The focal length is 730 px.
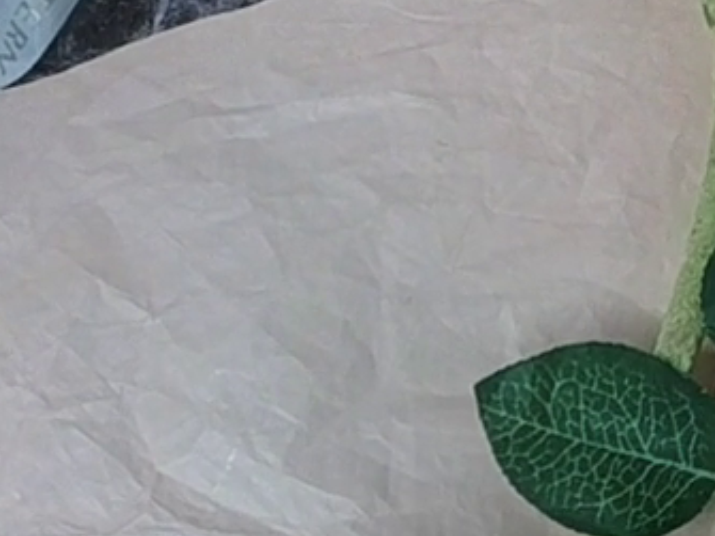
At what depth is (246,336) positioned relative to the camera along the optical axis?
0.154m

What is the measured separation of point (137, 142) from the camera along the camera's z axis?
0.602ft

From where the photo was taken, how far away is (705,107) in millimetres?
150

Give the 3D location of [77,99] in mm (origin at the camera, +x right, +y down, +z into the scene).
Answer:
(-80, -49, 196)

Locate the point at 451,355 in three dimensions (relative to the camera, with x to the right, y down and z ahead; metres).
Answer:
(0.018, 0.017, 0.142)

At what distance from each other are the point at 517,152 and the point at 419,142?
0.073ft

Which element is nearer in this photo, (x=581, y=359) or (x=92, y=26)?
(x=581, y=359)

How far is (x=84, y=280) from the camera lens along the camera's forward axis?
17.1cm

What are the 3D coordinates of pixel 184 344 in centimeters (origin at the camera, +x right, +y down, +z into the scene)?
(-3.8, 1.6, 15.7)

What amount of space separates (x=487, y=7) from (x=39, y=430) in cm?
14.9

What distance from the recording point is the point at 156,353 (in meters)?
0.158

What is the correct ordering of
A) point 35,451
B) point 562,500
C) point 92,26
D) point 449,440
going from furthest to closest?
point 92,26, point 35,451, point 449,440, point 562,500

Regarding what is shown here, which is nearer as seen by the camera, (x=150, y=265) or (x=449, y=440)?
(x=449, y=440)

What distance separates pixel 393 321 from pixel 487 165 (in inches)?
1.58

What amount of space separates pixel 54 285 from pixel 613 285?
0.131m

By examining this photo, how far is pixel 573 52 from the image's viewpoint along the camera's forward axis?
0.536 feet

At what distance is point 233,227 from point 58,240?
5.0 centimetres

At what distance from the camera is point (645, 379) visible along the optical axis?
11.1 centimetres

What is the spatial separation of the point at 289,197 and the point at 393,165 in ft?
0.081

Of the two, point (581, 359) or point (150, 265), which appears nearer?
point (581, 359)

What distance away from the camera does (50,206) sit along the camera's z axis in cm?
18.3

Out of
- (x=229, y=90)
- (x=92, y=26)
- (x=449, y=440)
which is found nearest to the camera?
(x=449, y=440)

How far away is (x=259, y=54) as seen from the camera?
185 millimetres
